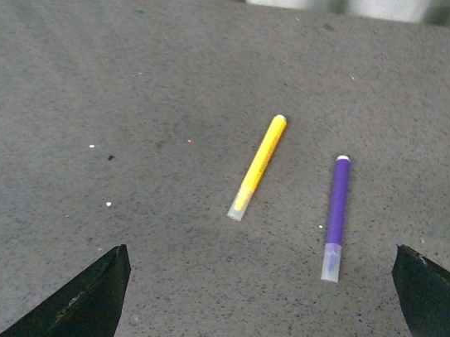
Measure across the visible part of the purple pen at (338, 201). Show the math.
Physical size ≈ 12.9 cm
Edge pixels: (329, 280), (344, 156)
Size in pixels = √((344 − 329)² + (280 − 156)²) = 125 px
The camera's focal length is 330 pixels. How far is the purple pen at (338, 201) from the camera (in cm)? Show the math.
Distance = focal length × physical size ÷ size in pixels = 330 × 12.9 ÷ 125 = 34.1 cm
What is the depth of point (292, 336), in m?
0.303
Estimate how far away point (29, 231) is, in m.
0.386
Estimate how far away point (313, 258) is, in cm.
32.7
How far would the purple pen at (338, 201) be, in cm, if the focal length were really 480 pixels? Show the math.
Distance = focal length × physical size ÷ size in pixels = 480 × 12.9 ÷ 125 = 49.5 cm
